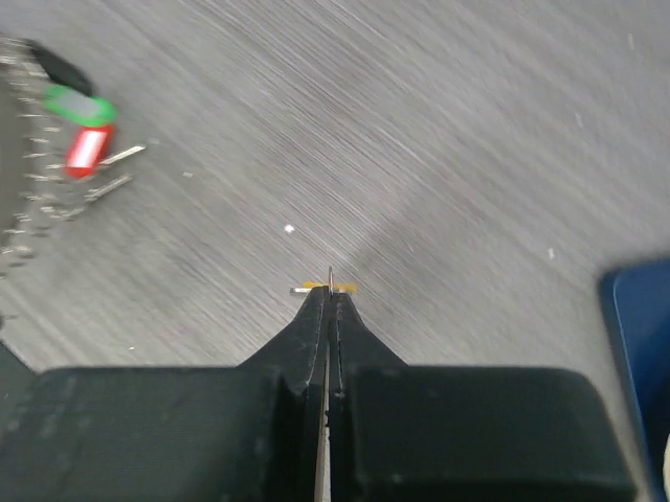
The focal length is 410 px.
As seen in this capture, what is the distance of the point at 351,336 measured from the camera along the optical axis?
98mm

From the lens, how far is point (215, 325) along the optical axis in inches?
10.77

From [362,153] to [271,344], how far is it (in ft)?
0.669

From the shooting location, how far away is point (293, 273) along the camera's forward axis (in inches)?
10.74

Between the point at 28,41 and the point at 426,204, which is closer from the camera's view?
the point at 426,204

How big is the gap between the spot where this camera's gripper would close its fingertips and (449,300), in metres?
0.141

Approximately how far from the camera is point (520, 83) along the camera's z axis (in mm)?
272

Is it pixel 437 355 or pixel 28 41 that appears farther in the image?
pixel 28 41

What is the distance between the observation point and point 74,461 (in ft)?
0.097

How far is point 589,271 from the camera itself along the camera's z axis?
0.263m

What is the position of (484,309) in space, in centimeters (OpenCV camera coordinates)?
(9.6, 3.8, 26.5)

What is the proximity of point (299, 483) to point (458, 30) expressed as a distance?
0.296 metres

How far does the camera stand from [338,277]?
271 millimetres

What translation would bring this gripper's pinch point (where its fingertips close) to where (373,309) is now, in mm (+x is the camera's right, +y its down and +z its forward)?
(27, 20, 119)

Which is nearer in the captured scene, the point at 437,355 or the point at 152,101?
the point at 437,355

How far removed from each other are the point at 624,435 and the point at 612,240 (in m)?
0.124

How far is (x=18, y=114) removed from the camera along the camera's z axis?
289 mm

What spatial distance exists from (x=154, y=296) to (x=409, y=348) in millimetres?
174

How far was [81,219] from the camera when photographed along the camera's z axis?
28.3 cm

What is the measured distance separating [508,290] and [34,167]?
1.105 feet

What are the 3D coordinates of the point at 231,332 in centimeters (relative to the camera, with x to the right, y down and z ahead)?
(-7.0, 5.4, 27.3)

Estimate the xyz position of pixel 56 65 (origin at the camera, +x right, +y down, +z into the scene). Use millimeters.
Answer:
(-198, -131, 286)

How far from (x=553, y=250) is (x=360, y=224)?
4.97 inches

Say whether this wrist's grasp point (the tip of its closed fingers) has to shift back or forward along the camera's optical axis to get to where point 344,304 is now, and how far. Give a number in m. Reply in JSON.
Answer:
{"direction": "back", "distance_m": 0.024}

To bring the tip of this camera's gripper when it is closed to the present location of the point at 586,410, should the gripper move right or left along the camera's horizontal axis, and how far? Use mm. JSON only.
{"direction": "right", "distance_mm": 23}
